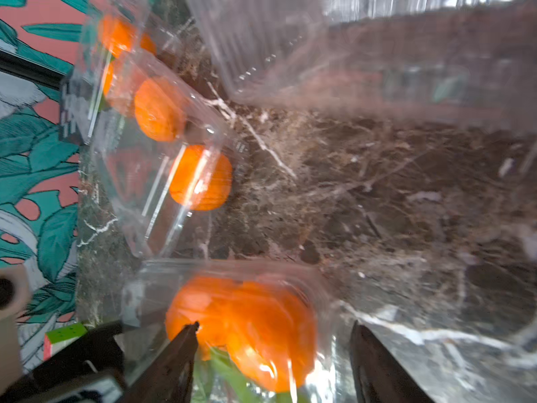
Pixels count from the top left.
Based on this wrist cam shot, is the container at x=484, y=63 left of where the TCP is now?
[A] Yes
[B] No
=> [B]
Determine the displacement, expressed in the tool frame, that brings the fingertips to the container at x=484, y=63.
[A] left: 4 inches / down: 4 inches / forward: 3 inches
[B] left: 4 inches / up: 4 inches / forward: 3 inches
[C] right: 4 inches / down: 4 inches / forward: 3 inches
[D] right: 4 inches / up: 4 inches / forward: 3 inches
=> [D]
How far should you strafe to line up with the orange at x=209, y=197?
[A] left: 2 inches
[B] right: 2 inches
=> [A]
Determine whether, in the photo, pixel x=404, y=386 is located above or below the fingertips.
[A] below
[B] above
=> [A]
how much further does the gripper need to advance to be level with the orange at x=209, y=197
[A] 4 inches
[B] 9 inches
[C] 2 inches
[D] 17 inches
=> [A]
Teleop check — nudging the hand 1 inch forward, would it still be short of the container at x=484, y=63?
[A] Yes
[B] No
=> [A]
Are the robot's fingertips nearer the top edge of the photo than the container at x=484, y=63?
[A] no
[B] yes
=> [A]
